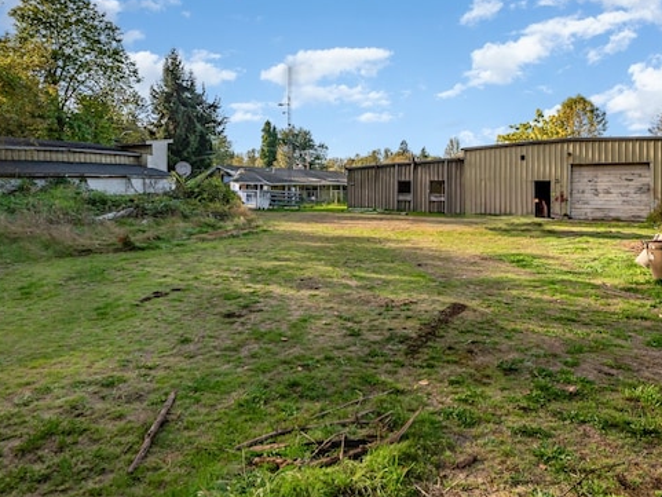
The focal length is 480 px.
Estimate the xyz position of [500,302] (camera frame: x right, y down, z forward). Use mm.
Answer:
(2224, 704, 6171)

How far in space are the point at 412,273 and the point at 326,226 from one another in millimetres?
9777

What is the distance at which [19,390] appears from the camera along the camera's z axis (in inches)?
150

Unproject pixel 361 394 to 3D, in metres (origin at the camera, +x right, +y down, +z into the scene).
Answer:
(0.23, 1.08, 3.53)

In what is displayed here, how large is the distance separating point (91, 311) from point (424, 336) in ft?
13.5

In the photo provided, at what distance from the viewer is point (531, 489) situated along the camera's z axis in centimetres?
237

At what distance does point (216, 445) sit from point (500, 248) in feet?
31.3

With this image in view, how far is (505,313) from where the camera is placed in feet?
18.5

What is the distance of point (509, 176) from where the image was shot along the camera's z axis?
71.0 feet

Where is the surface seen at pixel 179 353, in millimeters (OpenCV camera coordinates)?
(-1408, 979, 4559)

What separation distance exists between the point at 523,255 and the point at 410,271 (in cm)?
317

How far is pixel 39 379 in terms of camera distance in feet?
13.1

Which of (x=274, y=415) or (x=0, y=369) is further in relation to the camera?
(x=0, y=369)

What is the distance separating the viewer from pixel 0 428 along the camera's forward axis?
3244 millimetres

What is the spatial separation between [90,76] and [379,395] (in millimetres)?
39044

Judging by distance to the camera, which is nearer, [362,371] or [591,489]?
[591,489]

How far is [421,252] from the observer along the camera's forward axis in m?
10.6

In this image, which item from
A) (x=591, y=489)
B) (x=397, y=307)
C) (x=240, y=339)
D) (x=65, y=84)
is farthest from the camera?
(x=65, y=84)

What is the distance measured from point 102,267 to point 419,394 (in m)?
7.47

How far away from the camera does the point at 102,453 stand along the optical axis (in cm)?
290

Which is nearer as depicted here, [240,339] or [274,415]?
[274,415]

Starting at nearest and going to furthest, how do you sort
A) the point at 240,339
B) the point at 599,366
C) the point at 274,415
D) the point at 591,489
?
the point at 591,489, the point at 274,415, the point at 599,366, the point at 240,339

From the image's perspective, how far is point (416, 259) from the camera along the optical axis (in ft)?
31.7
